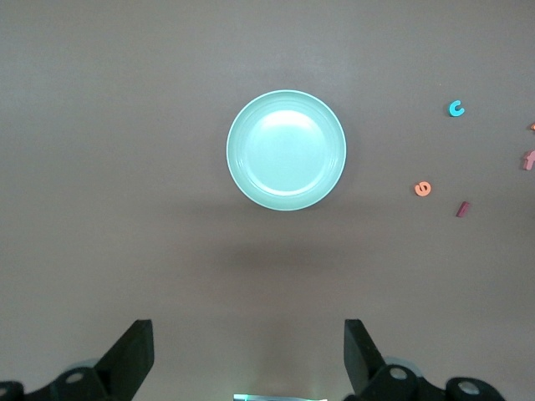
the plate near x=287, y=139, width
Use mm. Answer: 196 mm
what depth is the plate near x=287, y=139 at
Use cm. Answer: 55.0 cm
